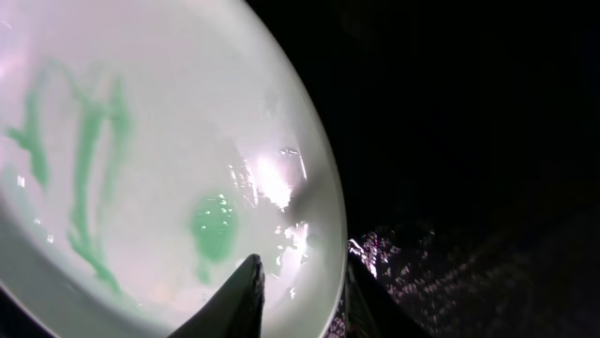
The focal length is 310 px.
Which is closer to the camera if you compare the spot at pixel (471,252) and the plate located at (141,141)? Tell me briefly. Looks like the spot at pixel (471,252).
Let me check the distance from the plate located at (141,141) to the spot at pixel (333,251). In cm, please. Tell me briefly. approx 8.3 cm
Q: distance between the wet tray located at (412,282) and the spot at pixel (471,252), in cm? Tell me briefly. Roughly 2.2 cm in a straight line.
